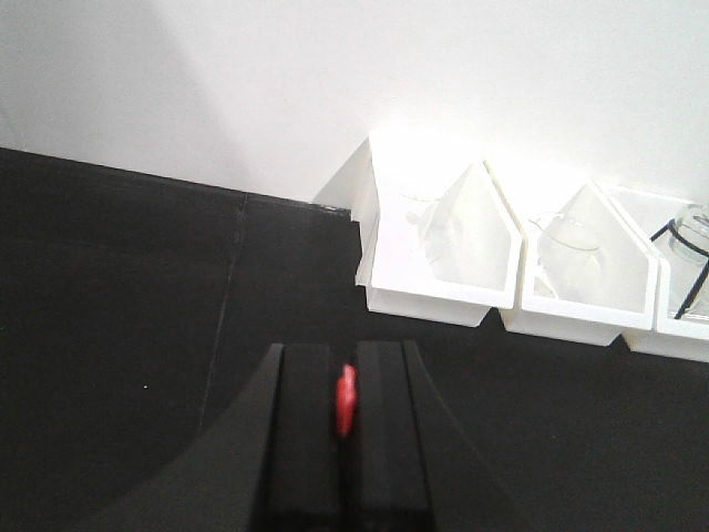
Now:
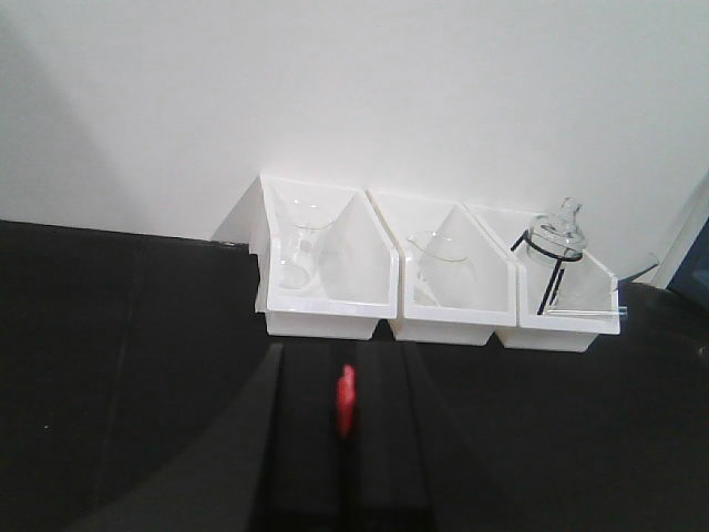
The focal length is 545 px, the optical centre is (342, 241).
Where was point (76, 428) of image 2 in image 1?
[172, 390]
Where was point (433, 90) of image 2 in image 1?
[577, 49]
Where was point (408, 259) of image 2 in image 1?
[530, 243]
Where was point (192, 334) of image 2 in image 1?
[289, 302]
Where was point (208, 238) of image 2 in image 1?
[310, 201]
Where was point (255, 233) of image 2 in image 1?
[359, 199]
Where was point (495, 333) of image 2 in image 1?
[623, 334]
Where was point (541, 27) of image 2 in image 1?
out of view
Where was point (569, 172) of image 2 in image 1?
out of view
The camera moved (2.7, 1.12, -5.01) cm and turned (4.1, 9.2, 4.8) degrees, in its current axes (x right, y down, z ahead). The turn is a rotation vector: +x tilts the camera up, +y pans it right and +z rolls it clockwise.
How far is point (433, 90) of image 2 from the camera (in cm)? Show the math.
In image 1: (577, 49)
Lens distortion: small
Without the rotation = (577, 49) rotated by (-4.1, -9.2, -4.8) degrees = (461, 86)
Shift in x = 461 − 433 = 28 px
Pixels from centre = 461 − 342 = 119 px
Depth = (focal length × move right − pixels from centre × move ahead) / shift = (545 × 2.7 − 119 × (-5.01)) / 28 = (1471.5 − (-596.19)) / 28 = 2067.69 / 28 = 73.8 cm
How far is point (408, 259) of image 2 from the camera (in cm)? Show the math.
In image 1: (530, 243)
Lens distortion: small
Without the rotation = (530, 243) rotated by (-4.1, -9.2, -4.8) degrees = (438, 270)
Shift in x = 438 − 408 = 30 px
Pixels from centre = 438 − 342 = 96 px
Depth = (focal length × move right − pixels from centre × move ahead) / shift = (545 × 2.7 − 96 × (-5.01)) / 30 = (1471.5 − (-480.96)) / 30 = 1952.46 / 30 = 65.1 cm
